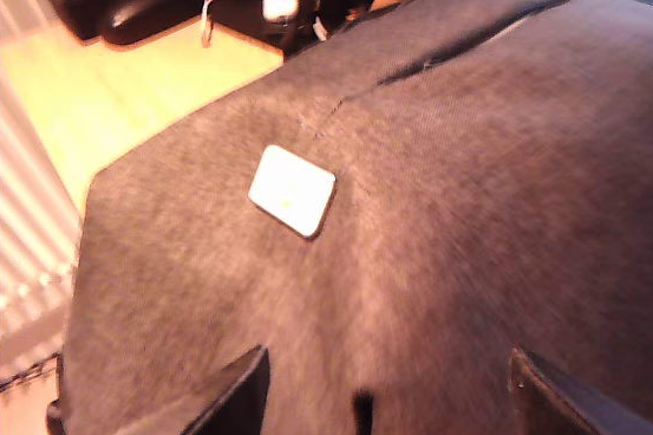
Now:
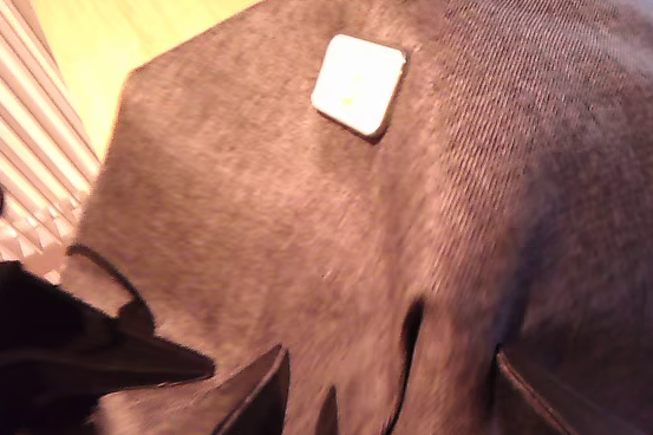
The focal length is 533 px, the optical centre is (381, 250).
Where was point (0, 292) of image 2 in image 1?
moved
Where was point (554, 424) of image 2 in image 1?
on the gripper
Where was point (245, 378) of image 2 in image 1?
on the gripper
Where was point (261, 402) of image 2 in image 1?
on the gripper
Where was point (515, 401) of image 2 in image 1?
on the gripper
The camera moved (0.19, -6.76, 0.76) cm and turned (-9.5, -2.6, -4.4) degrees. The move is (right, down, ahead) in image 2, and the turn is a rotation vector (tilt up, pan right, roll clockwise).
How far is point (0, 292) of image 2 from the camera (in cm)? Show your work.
Match in image 1: it moved, so can't triangulate
Depth by eye ~ 17.3 cm
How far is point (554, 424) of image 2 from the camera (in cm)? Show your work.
Match in image 1: it moves with the camera, so can't triangulate
Depth by eye ~ 9.5 cm
